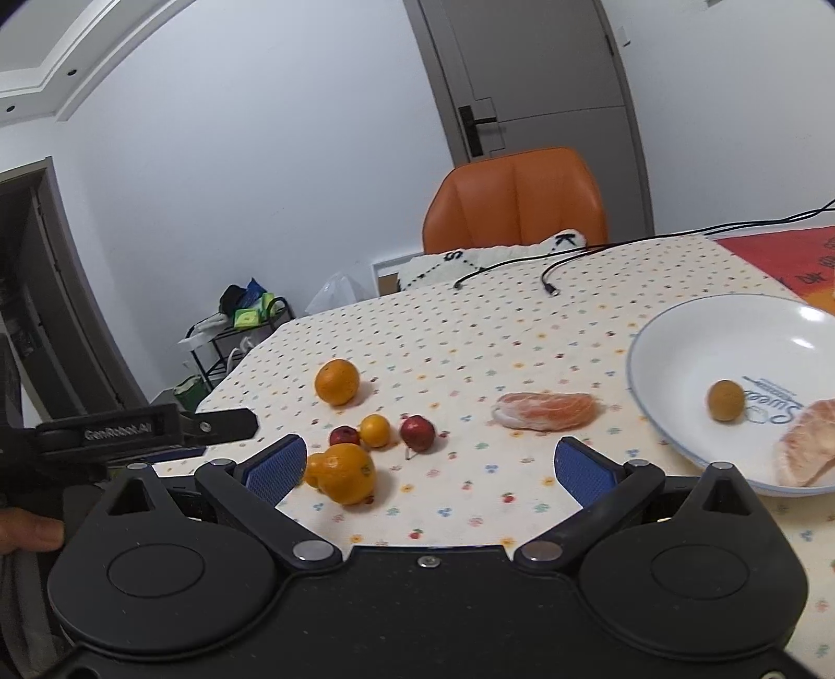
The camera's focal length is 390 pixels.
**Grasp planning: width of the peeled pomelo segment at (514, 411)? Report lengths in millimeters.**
about 25 mm

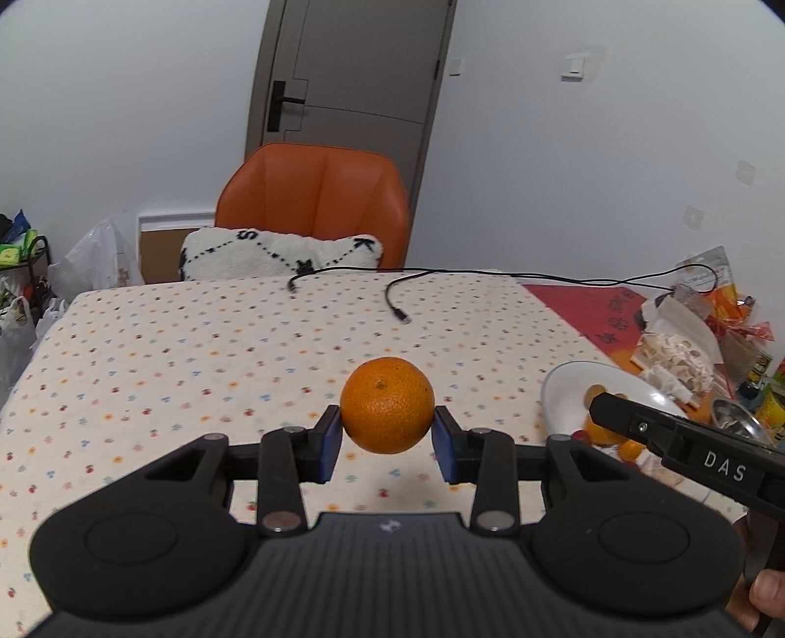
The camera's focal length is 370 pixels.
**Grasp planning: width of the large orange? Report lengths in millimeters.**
about 38 mm

